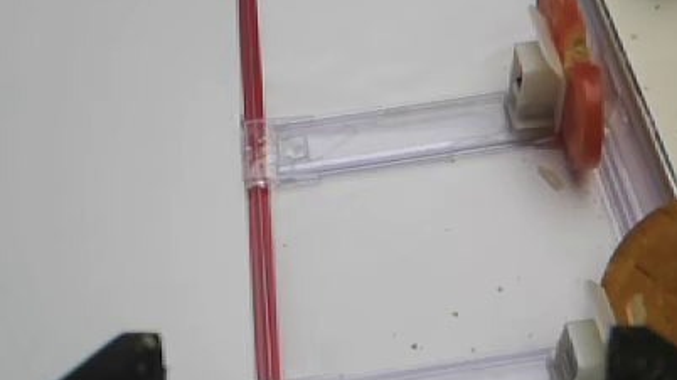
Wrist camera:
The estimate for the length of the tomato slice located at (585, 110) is 47 mm.
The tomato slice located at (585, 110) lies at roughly 345 mm from the camera.
